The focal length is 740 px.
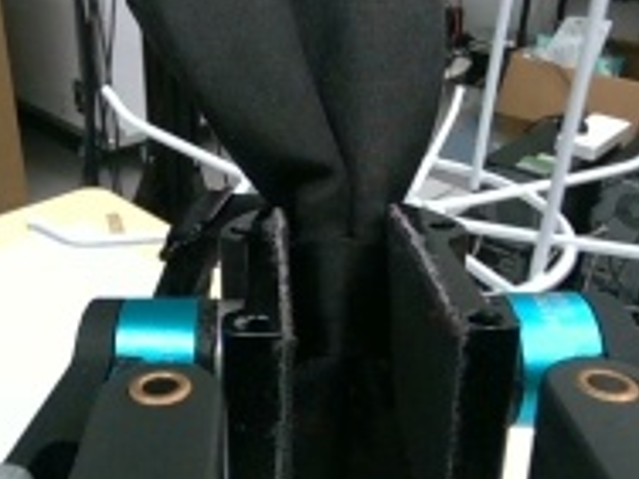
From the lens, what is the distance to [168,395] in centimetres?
7.0

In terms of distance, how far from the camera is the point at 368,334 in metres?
0.11

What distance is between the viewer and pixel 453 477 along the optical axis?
0.276 ft

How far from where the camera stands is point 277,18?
11.3cm

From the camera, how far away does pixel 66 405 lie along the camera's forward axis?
0.07m

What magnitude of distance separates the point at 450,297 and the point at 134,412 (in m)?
0.04

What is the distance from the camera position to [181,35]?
0.11m

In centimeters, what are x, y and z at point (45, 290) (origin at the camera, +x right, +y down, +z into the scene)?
(-20.5, 3.8, 53.8)

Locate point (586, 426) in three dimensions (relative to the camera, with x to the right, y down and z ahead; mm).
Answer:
(23, 16, 66)

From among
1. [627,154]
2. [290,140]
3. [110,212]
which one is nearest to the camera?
[290,140]

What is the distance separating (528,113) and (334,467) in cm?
232.6

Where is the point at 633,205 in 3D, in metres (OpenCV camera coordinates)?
(0.660, -0.072, 1.616)

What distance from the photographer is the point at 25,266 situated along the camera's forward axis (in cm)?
56.9

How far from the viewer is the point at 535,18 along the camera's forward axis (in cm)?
325.9

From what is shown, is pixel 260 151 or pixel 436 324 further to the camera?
pixel 260 151

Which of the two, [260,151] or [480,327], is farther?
[260,151]

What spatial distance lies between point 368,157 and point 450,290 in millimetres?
33

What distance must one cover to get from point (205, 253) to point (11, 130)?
211.2 cm

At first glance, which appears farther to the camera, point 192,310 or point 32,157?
point 32,157

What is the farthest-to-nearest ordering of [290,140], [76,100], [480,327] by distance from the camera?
[76,100] > [290,140] > [480,327]

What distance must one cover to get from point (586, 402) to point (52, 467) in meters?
0.05

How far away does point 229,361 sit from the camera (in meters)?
0.08

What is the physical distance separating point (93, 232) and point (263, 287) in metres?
0.59
